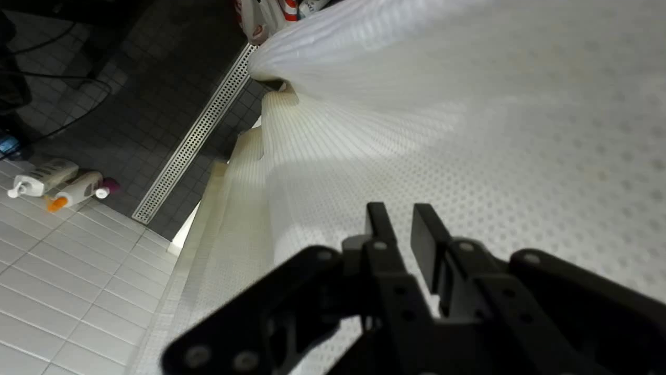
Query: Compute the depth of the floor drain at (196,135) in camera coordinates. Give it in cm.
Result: 146.0
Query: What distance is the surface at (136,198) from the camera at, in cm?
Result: 152.4
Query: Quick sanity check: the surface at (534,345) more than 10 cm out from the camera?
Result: no
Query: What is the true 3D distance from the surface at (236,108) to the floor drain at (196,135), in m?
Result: 0.185
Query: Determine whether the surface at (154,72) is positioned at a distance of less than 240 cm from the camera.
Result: yes
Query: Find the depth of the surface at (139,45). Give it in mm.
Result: 1328
